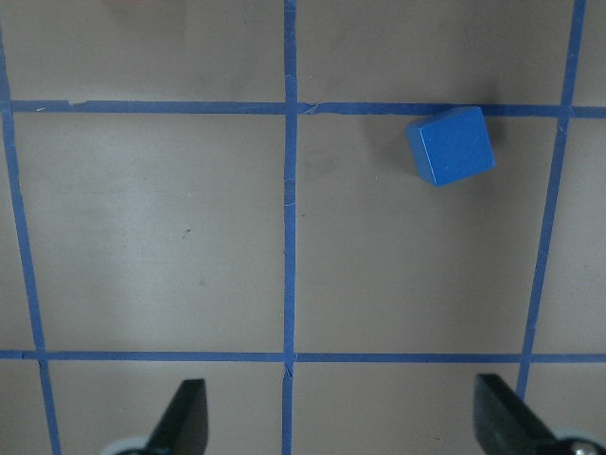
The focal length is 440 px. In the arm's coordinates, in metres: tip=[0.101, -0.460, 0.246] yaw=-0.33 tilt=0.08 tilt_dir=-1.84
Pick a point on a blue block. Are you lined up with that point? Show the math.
Blue block: pixel (449, 142)
Where the gripper would land: (316, 238)
Offset right in the image: about 0.102 m
Offset up in the image: about 0.086 m
Image right, in the arm's axes = (cos(yaw), sin(yaw)) = (cos(-0.33), sin(-0.33)) = (0.946, -0.324)
Image up, in the arm's axes = (-sin(yaw), cos(yaw)) = (0.324, 0.946)
Move = offset right * image right + offset up * image up = 0.102 * (0.946, -0.324) + 0.086 * (0.324, 0.946) = (0.124, 0.048) m
Goal = tip + move = (0.101, -0.460) + (0.124, 0.048) = (0.225, -0.412) m
Distance to move = sqrt(0.124^2 + 0.048^2) = 0.133 m
Lined up (within 0.02 m)? 0.133 >= 0.02, so no
